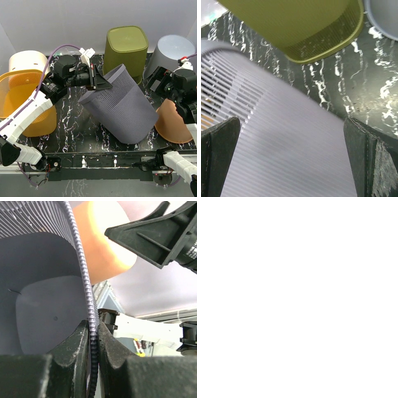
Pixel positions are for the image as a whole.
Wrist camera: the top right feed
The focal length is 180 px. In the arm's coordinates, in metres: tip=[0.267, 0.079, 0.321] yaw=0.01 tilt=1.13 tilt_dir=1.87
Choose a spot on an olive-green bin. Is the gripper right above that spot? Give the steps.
Olive-green bin: pixel (299, 24)
Where the gripper would land: (336, 124)
Offset right in the picture ~ -0.081 m
Offset up in the picture ~ 0.202 m
Picture right, in the arm's axes = (cos(yaw), sin(yaw)) = (cos(0.01), sin(0.01)) = (1.000, 0.010)
Picture up, in the arm's axes = (-sin(yaw), cos(yaw)) = (-0.010, 1.000)
Move = offset right * picture right + offset up * picture up = -0.081 * (1.000, 0.010) + 0.202 * (-0.010, 1.000) = (-0.083, 0.201) m
New position = tip + move = (0.267, 0.079) + (-0.083, 0.201) = (0.184, 0.280) m
Distance to move = sqrt((-0.083)**2 + 0.201**2) = 0.217 m
Lined up (within 0.02 m)? 0.217 >= 0.02, so no
